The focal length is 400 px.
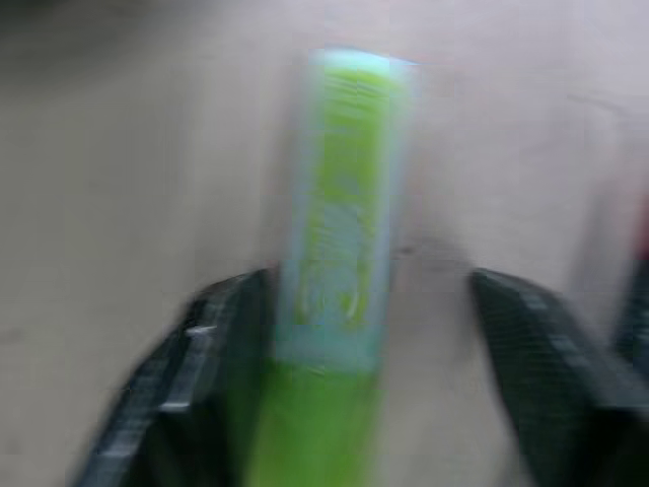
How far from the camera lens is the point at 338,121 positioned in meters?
0.094

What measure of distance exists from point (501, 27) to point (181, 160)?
8.9 centimetres

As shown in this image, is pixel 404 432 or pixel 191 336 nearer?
pixel 191 336

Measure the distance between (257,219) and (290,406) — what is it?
1.72 inches

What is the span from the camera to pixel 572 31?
104mm

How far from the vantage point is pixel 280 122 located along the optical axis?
97mm

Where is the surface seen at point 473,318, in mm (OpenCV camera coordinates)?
(38, 19, 99)

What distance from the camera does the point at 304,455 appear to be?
0.293 feet

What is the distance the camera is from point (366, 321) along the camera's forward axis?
9.3 cm

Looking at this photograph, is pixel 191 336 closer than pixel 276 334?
Yes

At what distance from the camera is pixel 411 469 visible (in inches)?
3.59

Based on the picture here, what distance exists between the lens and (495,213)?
101 mm

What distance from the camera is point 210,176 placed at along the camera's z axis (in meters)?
0.099

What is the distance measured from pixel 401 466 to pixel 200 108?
98 millimetres

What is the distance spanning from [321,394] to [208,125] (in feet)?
0.228

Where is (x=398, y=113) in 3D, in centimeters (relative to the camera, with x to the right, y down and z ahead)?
(1.9, -3.2, 9.7)

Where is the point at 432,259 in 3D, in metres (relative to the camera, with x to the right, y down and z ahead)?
(0.028, 0.004, 0.099)

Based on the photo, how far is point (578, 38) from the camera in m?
0.104

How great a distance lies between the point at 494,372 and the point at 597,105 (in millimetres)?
75

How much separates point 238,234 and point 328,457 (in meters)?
0.055
